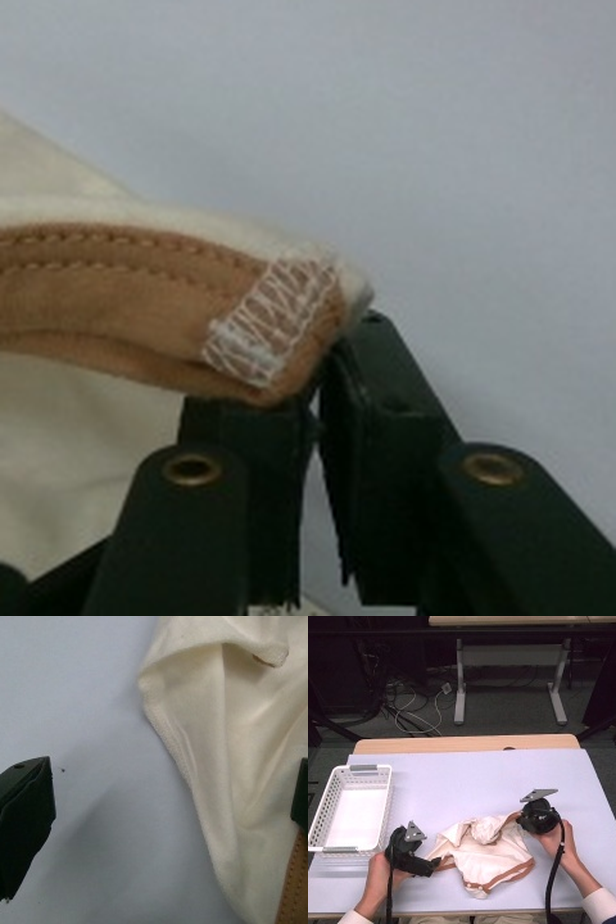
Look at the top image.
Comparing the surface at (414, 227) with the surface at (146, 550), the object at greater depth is the surface at (414, 227).
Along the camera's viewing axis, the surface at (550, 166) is 16 cm out.
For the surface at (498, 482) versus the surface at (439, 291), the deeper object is the surface at (439, 291).
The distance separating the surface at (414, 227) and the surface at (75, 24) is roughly 10 cm.
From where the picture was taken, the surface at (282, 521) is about 8 cm away.
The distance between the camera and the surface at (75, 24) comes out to 17 cm.
